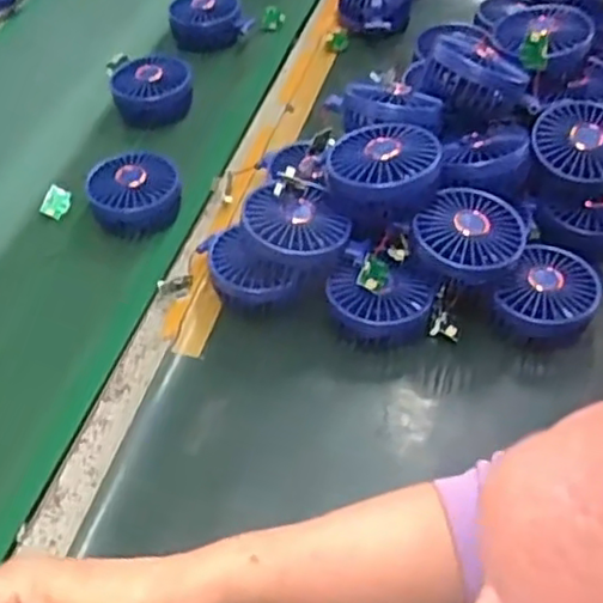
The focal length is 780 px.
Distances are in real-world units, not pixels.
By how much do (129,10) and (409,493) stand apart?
139.3 centimetres

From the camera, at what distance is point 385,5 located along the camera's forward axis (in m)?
0.952

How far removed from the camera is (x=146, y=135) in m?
0.890

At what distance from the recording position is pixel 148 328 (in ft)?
2.156

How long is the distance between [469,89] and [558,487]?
39.1 cm

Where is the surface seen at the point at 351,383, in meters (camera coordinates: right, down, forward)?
(0.040, 0.067, 0.634)

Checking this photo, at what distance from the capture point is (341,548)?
419 millimetres

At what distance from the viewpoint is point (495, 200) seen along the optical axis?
638 millimetres

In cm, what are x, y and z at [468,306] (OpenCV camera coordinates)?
(13.9, 0.5, 66.0)

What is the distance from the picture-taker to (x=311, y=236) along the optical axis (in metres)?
0.622

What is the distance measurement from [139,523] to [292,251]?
0.232m

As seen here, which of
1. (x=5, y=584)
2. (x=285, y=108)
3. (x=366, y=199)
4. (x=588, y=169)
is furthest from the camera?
(x=285, y=108)

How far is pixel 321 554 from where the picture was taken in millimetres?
411

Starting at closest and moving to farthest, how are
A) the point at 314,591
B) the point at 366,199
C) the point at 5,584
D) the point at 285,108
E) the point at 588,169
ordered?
the point at 5,584 → the point at 314,591 → the point at 366,199 → the point at 588,169 → the point at 285,108

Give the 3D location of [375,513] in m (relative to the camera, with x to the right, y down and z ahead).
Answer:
(0.042, 0.122, 0.444)

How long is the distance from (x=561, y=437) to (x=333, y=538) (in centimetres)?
13.2

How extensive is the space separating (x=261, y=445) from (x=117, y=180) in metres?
0.303

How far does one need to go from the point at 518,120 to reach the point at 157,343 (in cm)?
37.8

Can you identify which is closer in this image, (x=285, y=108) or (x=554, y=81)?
(x=554, y=81)

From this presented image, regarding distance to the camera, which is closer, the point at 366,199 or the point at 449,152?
the point at 366,199

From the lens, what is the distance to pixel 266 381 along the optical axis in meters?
0.626

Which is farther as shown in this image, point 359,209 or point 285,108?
point 285,108

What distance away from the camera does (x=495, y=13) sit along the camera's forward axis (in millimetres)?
926
